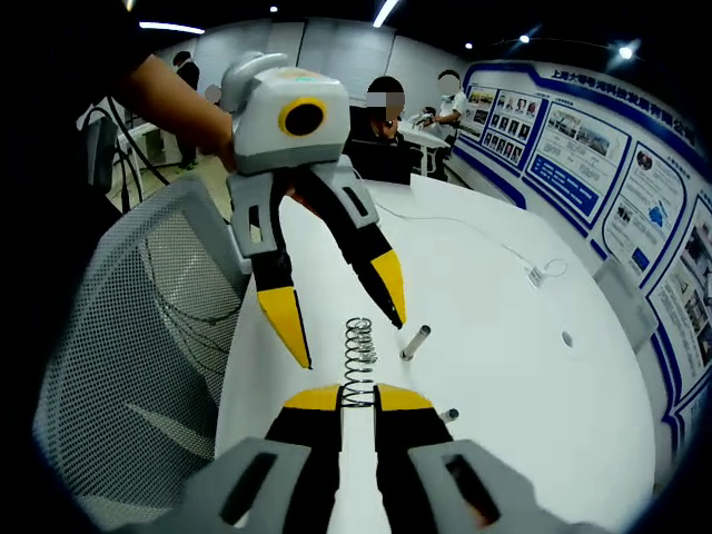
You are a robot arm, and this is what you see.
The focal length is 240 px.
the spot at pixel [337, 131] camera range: 13.0 cm
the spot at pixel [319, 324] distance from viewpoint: 27.7 cm
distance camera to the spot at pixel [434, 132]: 226.4 cm
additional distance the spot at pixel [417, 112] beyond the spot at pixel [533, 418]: 347.9 cm
